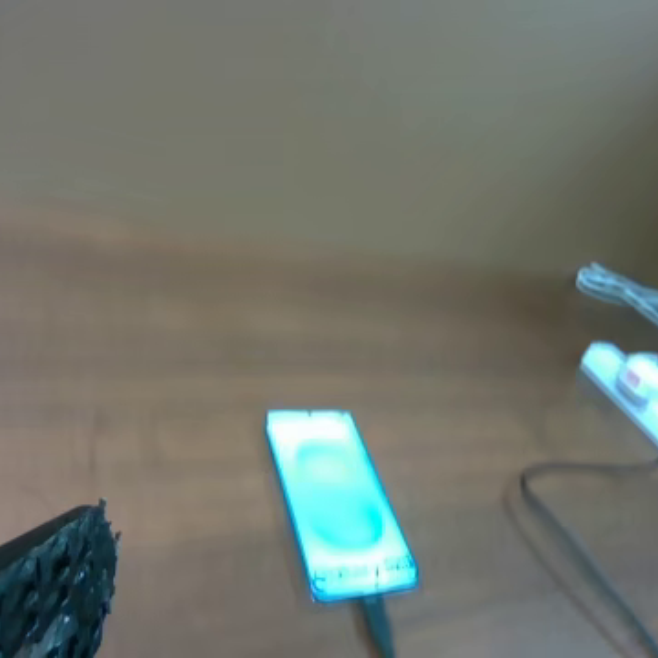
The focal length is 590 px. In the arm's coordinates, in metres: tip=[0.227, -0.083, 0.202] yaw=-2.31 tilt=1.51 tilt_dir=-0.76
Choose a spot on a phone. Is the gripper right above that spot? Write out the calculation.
Phone: pixel (353, 547)
Where the gripper would land: below the picture
Offset right in the picture ≈ 0.049 m
Offset up in the picture ≈ 0.178 m
Picture right, in the arm's axes = (cos(yaw), sin(yaw)) = (cos(-2.31), sin(-2.31)) = (-0.674, -0.739)
Picture up, in the arm's axes = (-sin(yaw), cos(yaw)) = (0.739, -0.674)
Move = offset right * picture right + offset up * picture up = 0.049 * (-0.674, -0.739) + 0.178 * (0.739, -0.674) = (0.099, -0.156) m
Goal = tip + move = (0.227, -0.083) + (0.099, -0.156) = (0.326, -0.239) m
Length of the move = sqrt(0.099^2 + (-0.156)^2) = 0.185 m
Lined up (within 0.02 m)? 0.185 >= 0.02, so no
